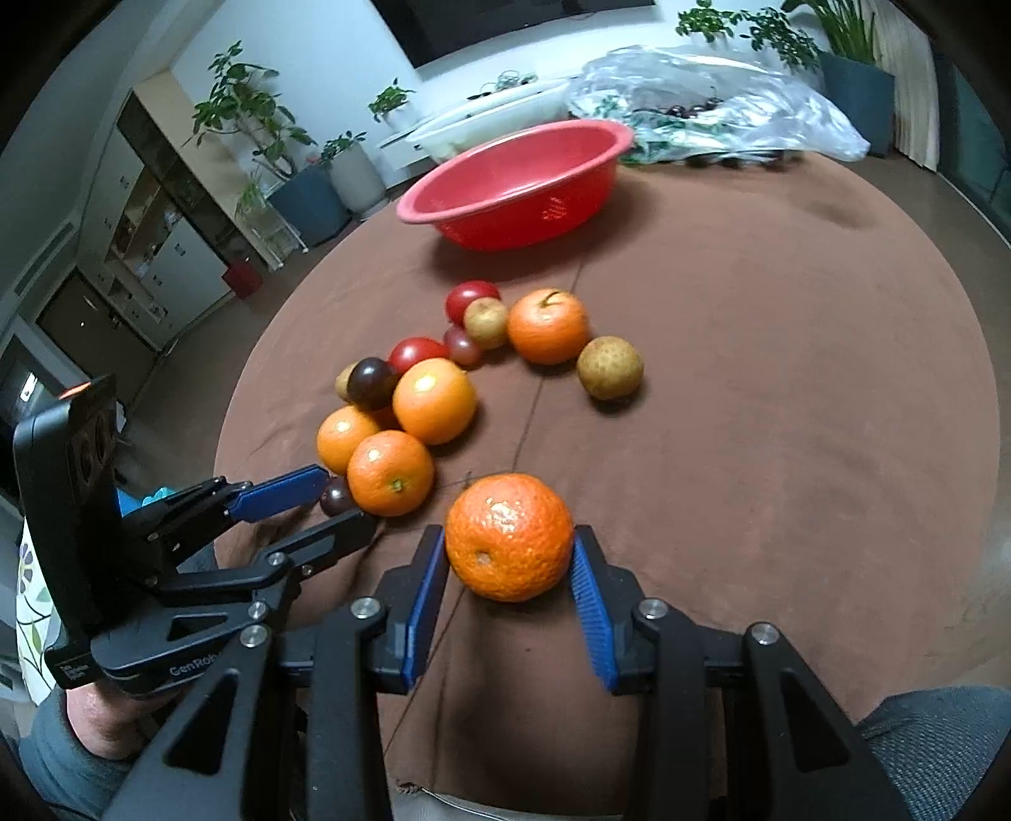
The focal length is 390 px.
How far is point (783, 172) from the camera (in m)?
0.215
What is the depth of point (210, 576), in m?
0.106
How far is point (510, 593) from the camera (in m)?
0.103
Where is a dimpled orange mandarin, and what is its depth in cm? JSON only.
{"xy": [509, 537], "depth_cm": 10.1}
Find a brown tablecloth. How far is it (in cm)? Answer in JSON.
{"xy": [790, 379], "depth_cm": 13.3}
